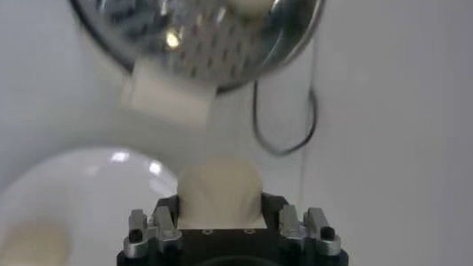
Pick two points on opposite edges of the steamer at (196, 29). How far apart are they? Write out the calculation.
True size ≈ 25.1 cm
Edge pixels: (86, 29), (315, 29)
Size in the image = 315 − 86 = 229 px
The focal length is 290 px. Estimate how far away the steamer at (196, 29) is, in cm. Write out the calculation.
Depth = focal length × true size ÷ size in the image = 290 × 25.1 ÷ 229 = 31.8 cm
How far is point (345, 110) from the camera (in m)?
0.624
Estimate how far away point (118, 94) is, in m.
0.459
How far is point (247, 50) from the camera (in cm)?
38.0
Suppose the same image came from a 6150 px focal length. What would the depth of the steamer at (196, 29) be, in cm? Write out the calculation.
Depth = focal length × true size ÷ size in the image = 6150 × 25.1 ÷ 229 = 674.1 cm
